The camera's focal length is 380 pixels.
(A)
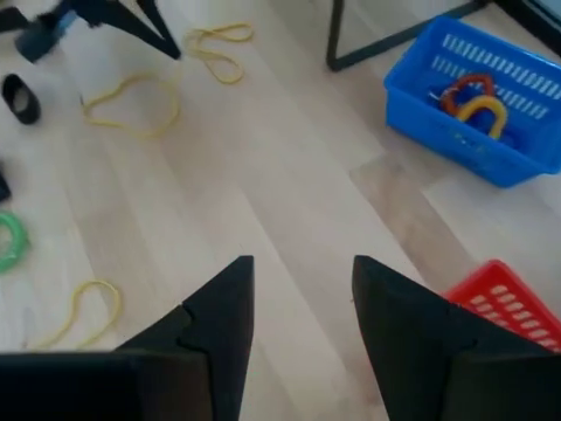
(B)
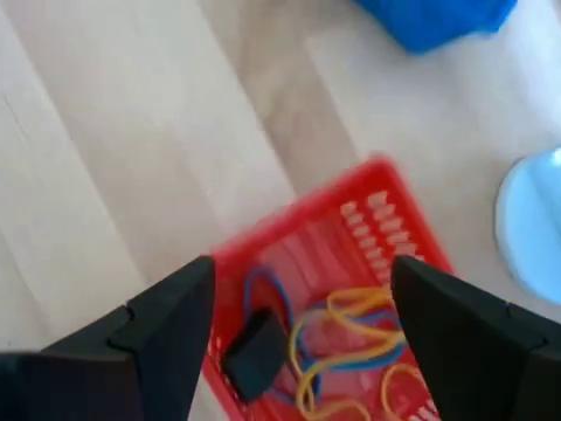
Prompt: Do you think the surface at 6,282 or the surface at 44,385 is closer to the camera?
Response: surface at 44,385

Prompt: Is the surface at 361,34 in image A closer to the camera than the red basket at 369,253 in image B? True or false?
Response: false

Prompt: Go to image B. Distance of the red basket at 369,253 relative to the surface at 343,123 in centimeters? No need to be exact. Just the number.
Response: 8

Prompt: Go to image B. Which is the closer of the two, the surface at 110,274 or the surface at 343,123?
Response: surface at 110,274

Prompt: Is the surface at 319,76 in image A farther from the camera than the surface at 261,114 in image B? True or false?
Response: true

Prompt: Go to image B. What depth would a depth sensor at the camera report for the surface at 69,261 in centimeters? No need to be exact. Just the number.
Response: 18

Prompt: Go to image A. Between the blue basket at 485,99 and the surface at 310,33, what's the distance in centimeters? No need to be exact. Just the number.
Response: 20

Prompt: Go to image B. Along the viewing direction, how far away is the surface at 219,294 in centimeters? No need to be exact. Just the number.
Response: 20

